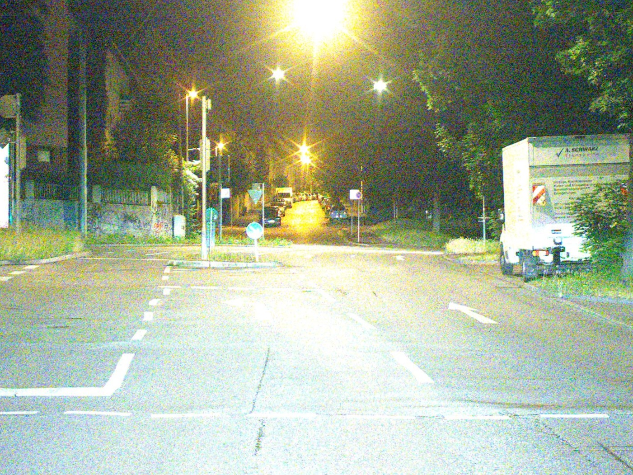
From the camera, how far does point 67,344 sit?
17.1 meters

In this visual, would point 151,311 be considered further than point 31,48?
No

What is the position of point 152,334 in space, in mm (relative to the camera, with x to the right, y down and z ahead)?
(-1948, 1148, 18411)

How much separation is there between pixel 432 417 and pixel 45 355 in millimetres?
5766

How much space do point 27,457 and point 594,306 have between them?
54.7 feet

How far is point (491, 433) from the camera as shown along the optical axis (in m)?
10.9

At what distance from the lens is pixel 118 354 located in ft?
53.1

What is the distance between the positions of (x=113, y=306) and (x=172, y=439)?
13320 mm

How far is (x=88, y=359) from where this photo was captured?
1561cm

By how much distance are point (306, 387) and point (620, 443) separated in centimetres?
375

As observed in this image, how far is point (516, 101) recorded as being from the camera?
42423mm

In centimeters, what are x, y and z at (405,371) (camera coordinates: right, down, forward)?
(85, 128, 1488)

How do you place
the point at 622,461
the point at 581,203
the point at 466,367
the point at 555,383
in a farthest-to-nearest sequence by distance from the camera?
the point at 581,203
the point at 466,367
the point at 555,383
the point at 622,461

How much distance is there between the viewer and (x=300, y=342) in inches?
697

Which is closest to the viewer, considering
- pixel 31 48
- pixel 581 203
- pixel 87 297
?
pixel 87 297

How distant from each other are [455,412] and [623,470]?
2675mm

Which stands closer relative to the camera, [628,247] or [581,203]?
[628,247]

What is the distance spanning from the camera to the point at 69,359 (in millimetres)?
15672

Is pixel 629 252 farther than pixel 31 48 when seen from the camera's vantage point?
No

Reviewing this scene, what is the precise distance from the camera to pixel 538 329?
20377 millimetres

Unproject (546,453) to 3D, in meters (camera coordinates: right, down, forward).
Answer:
(1.46, 1.37, 9.85)

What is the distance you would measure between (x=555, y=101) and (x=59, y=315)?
2364 cm

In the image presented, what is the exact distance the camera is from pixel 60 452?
974cm
